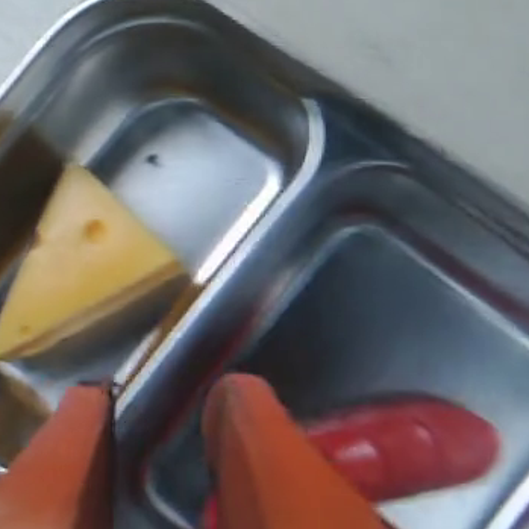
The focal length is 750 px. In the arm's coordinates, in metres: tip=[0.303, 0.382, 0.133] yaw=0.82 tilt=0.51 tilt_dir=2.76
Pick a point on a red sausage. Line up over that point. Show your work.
Red sausage: pixel (414, 446)
Where the gripper would land: (243, 372)
Gap right in the picture ≈ 0.055 m
Gap up in the picture ≈ -0.019 m
Picture right, in the arm's axes = (cos(yaw), sin(yaw)) = (cos(0.82), sin(0.82)) = (0.682, 0.731)
Picture up, in the arm's axes = (-sin(yaw), cos(yaw)) = (-0.731, 0.682)
Move = gap right × picture right + gap up × picture up = 0.055 × (0.682, 0.731) + (-0.019) × (-0.731, 0.682) = (0.051, 0.027) m
New position = tip + move = (0.303, 0.382) + (0.051, 0.027) = (0.354, 0.409) m
Length of the move = √(0.051² + 0.027²) = 0.058 m
Lined up before the move (within 0.02 m)? 0.058 ≥ 0.02, so no
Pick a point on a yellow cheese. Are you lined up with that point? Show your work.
Yellow cheese: pixel (94, 261)
Where the gripper would land: (243, 372)
Gap right in the picture ≈ -0.046 m
Gap up in the picture ≈ 0.036 m
Picture right, in the arm's axes = (cos(yaw), sin(yaw)) = (cos(0.82), sin(0.82)) = (0.682, 0.731)
Picture up, in the arm's axes = (-sin(yaw), cos(yaw)) = (-0.731, 0.682)
Move = gap right × picture right + gap up × picture up = -0.046 × (0.682, 0.731) + 0.036 × (-0.731, 0.682) = (-0.058, -0.009) m
New position = tip + move = (0.303, 0.382) + (-0.058, -0.009) = (0.245, 0.373) m
Length of the move = √((-0.058)² + (-0.009)²) = 0.059 m
Lined up (within 0.02 m)? 0.059 ≥ 0.02, so no
